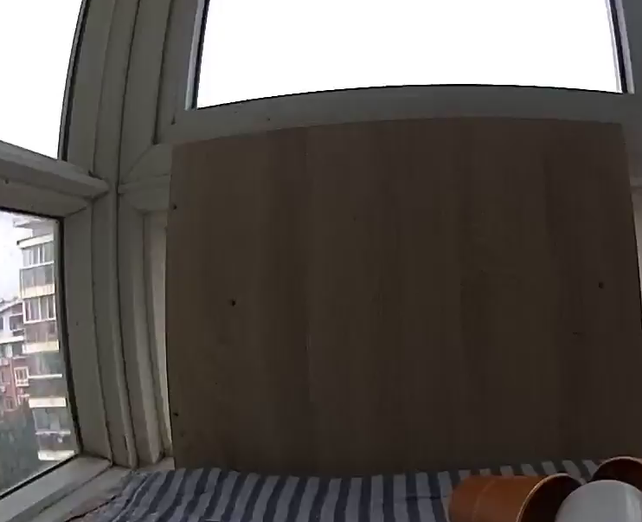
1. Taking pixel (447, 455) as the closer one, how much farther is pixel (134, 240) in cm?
16.7 centimeters
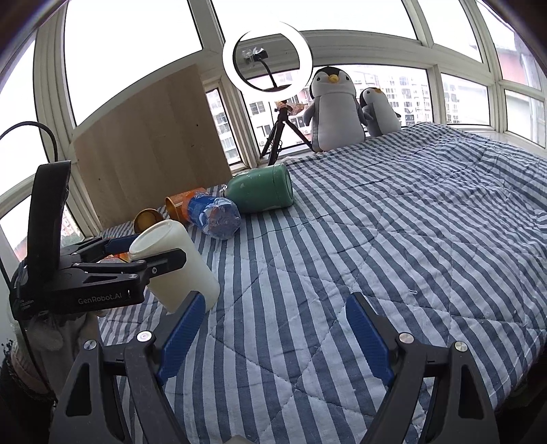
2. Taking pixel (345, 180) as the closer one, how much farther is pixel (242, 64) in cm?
6.5 centimeters
